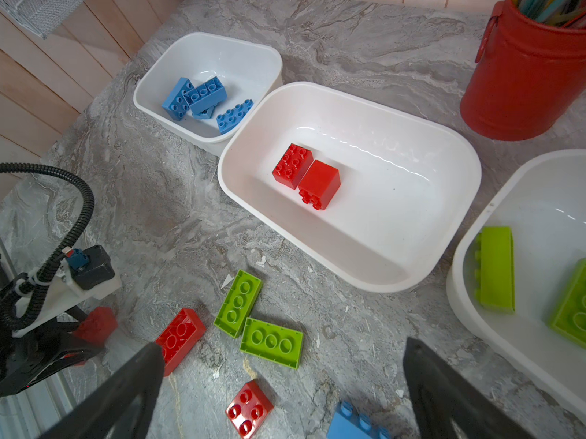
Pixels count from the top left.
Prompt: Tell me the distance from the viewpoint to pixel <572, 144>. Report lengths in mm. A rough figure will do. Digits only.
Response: 263

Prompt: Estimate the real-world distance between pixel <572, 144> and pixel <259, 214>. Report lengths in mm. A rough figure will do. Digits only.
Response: 329

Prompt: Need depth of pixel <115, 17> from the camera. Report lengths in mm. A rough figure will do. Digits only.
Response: 554

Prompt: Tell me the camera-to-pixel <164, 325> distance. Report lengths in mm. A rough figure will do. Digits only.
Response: 306

